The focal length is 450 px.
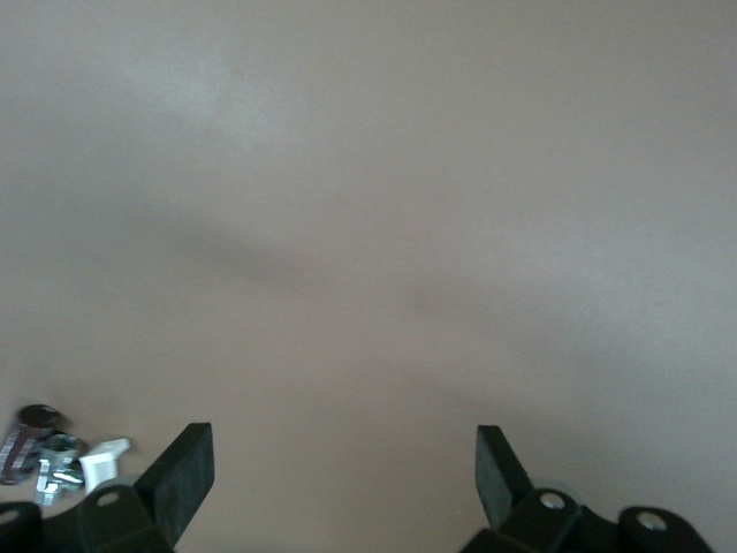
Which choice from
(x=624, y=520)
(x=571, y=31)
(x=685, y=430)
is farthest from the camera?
(x=685, y=430)

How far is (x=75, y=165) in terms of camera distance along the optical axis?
13.60 inches

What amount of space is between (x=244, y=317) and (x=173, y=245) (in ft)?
0.26

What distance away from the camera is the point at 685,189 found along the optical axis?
1.100ft

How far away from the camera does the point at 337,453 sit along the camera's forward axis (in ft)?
1.24

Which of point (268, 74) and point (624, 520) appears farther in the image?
point (268, 74)

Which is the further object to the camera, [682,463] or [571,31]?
[682,463]

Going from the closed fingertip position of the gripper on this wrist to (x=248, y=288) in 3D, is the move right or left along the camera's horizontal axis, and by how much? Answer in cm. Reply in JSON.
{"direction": "left", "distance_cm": 8.9}

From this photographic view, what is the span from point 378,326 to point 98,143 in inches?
10.24

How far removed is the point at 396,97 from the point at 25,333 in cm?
35.8

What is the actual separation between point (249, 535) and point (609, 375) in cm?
33.8

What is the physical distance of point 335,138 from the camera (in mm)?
337

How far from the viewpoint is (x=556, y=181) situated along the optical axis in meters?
0.34

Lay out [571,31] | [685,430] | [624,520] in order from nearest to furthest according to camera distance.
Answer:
[624,520] < [571,31] < [685,430]

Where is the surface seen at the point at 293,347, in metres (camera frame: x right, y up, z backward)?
(-0.064, -0.054, -0.364)

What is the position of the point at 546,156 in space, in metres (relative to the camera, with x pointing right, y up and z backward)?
(0.131, 0.094, -0.334)

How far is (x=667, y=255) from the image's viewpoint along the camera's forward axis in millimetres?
344

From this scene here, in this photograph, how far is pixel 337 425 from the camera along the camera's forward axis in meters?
0.37

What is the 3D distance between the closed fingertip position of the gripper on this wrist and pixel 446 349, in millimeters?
209

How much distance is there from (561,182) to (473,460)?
0.776ft

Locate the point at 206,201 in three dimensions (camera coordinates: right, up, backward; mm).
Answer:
(-129, 63, -347)

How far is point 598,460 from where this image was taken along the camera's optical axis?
37.3 cm

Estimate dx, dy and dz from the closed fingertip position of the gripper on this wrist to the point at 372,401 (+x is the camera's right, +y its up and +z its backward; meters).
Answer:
(0.011, -0.037, -0.205)

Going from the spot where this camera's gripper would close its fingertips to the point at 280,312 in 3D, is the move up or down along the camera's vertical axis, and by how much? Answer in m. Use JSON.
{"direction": "up", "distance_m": 0.037}

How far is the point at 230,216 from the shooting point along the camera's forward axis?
0.35 m

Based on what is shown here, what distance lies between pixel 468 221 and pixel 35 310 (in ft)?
1.18

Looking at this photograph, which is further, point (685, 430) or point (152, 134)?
point (685, 430)
